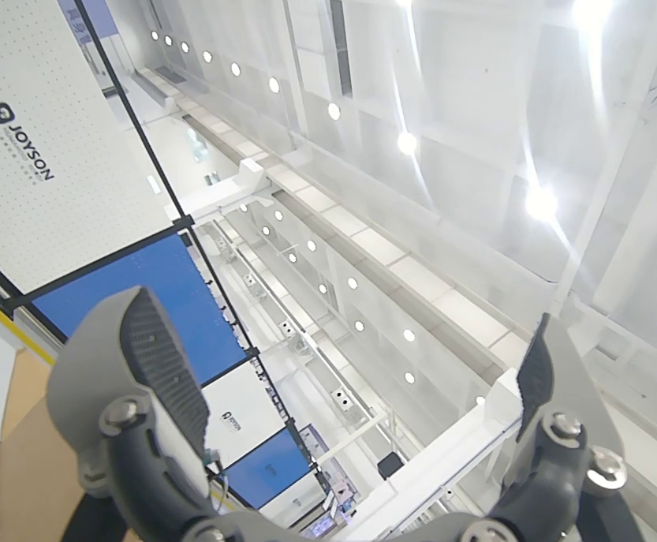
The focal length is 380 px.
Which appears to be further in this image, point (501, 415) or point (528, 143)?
point (501, 415)

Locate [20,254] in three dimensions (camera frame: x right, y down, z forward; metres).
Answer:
(-1.750, -0.095, 2.175)

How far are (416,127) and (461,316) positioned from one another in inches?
124.93

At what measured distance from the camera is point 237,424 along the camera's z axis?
3875 millimetres

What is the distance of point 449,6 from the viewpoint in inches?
180.63

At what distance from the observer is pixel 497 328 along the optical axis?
237.64 inches

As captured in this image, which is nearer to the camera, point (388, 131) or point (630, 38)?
point (630, 38)

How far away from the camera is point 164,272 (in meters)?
2.674

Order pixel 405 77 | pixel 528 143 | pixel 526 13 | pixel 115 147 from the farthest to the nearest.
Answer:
pixel 405 77 > pixel 528 143 > pixel 526 13 > pixel 115 147

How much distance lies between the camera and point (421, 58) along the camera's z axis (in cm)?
530.3

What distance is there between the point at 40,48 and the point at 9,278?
4.149 ft

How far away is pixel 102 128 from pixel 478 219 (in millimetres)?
5192

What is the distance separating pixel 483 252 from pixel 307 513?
4.999m

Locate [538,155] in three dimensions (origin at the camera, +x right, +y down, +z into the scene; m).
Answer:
(2.599, -1.444, 4.586)

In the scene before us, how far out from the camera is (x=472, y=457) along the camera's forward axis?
573.3 centimetres

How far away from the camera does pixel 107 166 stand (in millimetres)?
2177

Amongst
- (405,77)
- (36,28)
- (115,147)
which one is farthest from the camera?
(405,77)

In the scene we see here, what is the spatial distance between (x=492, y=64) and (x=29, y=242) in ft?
16.261

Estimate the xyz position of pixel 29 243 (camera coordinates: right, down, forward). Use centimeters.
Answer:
(-169.1, -15.6, 217.3)

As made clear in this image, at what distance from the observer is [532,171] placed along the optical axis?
4.736 m

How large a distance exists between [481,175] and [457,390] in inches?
162.00

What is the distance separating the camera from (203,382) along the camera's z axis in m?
3.369

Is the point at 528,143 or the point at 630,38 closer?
the point at 630,38
